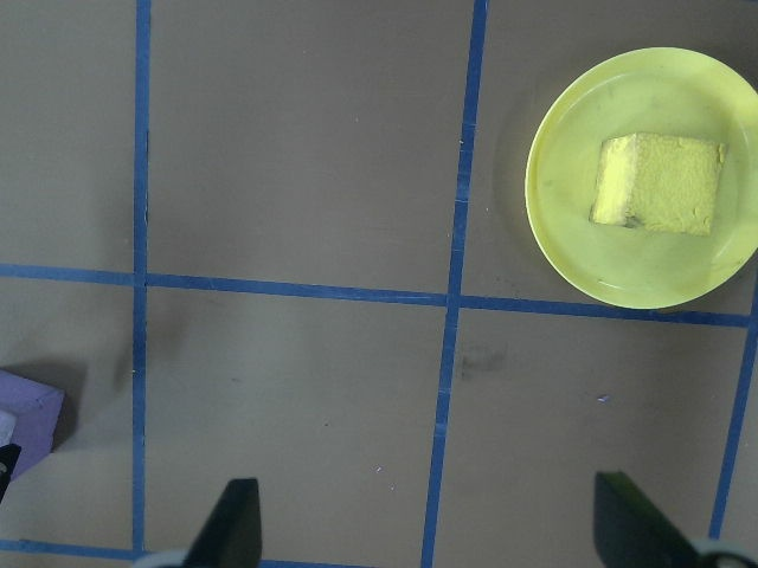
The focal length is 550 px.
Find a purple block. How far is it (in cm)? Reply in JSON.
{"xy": [30, 405], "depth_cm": 40.4}
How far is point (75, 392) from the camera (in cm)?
44.0
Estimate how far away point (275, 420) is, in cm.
44.3
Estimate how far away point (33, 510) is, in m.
0.458
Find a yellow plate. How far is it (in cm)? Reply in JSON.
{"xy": [656, 89], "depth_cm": 39.6}
